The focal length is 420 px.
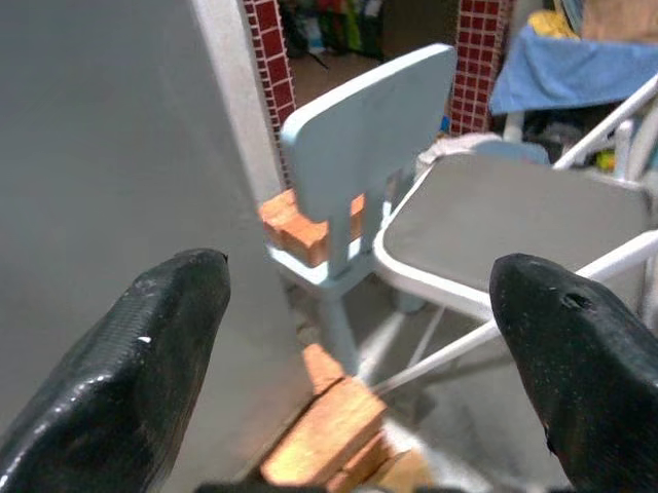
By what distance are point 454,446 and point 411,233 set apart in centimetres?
48.0

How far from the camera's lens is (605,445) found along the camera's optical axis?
63 millimetres

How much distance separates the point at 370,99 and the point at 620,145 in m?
0.59

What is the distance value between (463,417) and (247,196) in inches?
28.90

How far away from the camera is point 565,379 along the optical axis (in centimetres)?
7.1

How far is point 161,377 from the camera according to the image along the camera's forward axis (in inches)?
2.62

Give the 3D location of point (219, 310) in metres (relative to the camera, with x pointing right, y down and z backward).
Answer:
(-0.027, 0.015, -0.096)

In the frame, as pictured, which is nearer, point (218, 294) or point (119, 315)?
point (119, 315)

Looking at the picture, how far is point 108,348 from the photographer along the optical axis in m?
0.06

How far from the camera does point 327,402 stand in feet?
2.39

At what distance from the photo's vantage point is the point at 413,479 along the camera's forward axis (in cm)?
76.4

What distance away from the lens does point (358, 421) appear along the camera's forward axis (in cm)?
69.8

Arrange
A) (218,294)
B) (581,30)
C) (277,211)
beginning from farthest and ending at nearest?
1. (581,30)
2. (277,211)
3. (218,294)

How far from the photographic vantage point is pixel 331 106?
52.3 cm

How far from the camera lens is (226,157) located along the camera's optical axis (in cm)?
34.8

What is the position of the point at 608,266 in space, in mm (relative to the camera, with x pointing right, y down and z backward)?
(322, 24, -489)

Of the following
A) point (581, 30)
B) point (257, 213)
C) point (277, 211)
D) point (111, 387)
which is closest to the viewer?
point (111, 387)

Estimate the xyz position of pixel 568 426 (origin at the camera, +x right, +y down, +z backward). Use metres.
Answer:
(0.040, 0.031, -0.071)

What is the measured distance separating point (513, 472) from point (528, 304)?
879 millimetres

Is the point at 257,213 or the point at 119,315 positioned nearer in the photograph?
the point at 119,315

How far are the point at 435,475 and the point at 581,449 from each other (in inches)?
34.06

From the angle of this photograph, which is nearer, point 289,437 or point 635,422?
point 635,422

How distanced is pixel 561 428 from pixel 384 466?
80.9cm
